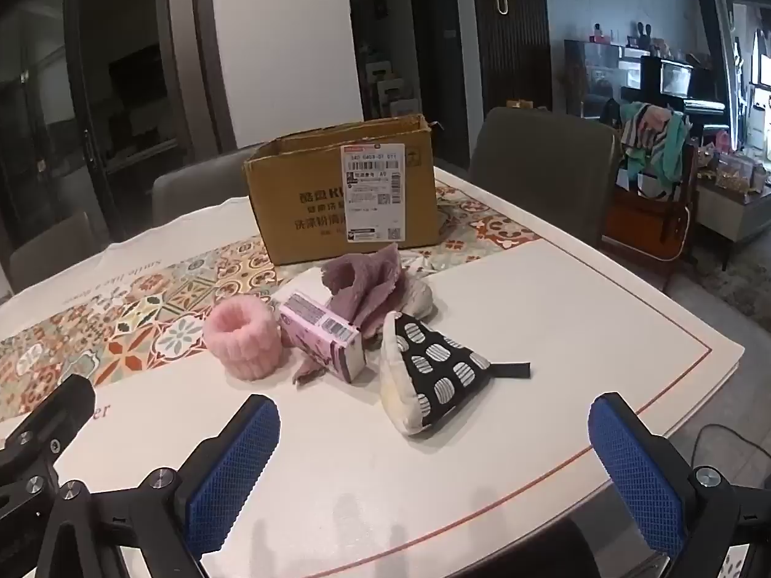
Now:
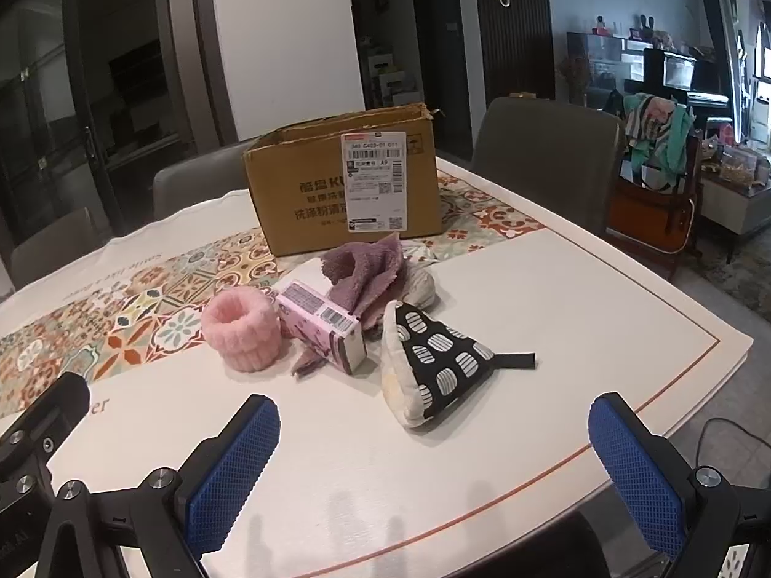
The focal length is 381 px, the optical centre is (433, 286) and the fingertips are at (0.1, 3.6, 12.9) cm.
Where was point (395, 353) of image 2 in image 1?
[394, 364]
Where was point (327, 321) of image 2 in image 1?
[328, 331]
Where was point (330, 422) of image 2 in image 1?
[331, 429]
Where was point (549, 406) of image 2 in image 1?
[546, 413]
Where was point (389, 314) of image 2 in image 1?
[388, 325]
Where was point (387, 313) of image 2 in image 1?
[386, 324]
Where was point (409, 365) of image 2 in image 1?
[408, 375]
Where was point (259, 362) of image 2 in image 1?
[260, 370]
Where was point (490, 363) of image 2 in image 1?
[486, 372]
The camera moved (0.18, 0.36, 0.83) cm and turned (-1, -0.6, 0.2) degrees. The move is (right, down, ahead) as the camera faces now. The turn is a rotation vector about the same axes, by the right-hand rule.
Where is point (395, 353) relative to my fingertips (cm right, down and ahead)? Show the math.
Same point in image 1: (394, 364)
Lens distortion: small
Corrected for the turn = (394, 364) rotated by (1, 0.6, -0.2) degrees = (398, 357)
Shift in y = 357 - 353 = 4 px, too small to triangulate
Estimated depth ~ 23.7 cm
Right of the camera = (x - centre x) * depth / focal length = (395 - 433) * 23.7 / 381 = -2.4 cm
Down from the camera = (y - centre y) * depth / focal length = (353 - 286) * 23.7 / 381 = 4.2 cm
Offset = (right, down, depth) - fingertips = (-2.4, 4.2, 23.7) - (0.1, 3.6, 12.9) = (-2.5, 0.6, 10.8) cm
Between the fingers? no
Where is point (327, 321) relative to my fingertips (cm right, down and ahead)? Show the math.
Same point in image 1: (328, 331)
Lens distortion: small
Corrected for the turn = (328, 331) rotated by (1, 0.6, -0.2) degrees = (333, 325)
Shift in x = 333 - 327 = 6 px, too small to triangulate
Estimated depth ~ 26.4 cm
Right of the camera ~ -7.5 cm
Down from the camera ~ 2.5 cm
Offset = (right, down, depth) - fingertips = (-7.5, 2.5, 26.4) - (0.1, 3.6, 12.9) = (-7.6, -1.1, 13.5) cm
Between the fingers? no
